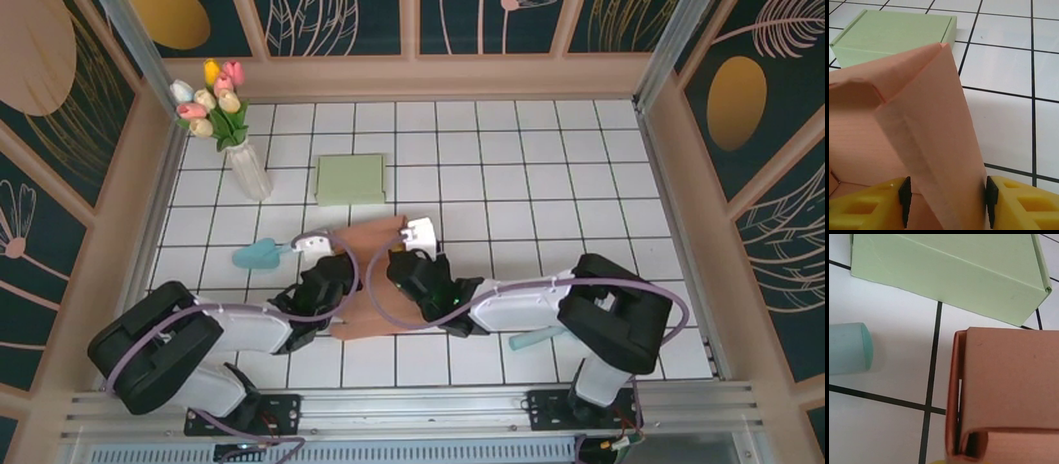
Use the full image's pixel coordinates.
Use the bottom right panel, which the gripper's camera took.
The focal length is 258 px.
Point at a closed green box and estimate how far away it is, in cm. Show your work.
Location: (950, 268)
Edge pixels: (851, 275), (1049, 275)
Apparent size = 1049 − 851 = 198 px
Actual size ≈ 15.5 cm
Distance = focal length × actual size ÷ apparent size = 258 × 15.5 ÷ 198 = 20.2 cm
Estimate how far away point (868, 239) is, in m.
0.17
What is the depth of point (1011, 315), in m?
0.22
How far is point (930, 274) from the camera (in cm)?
18.9
